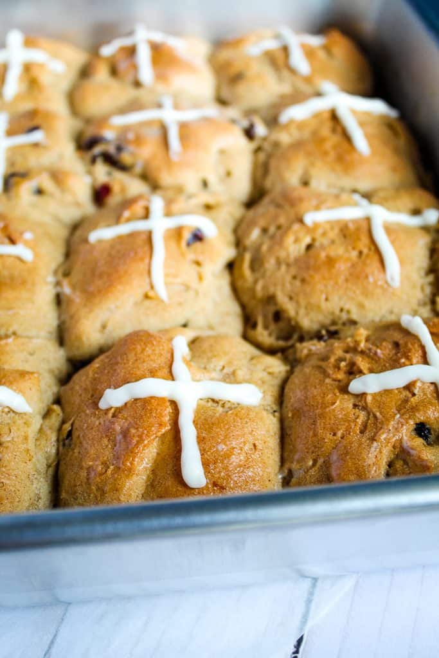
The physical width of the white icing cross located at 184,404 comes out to 5 centimetres.
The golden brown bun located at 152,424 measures 7 centimetres across.
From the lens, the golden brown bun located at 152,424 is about 28 centimetres away.
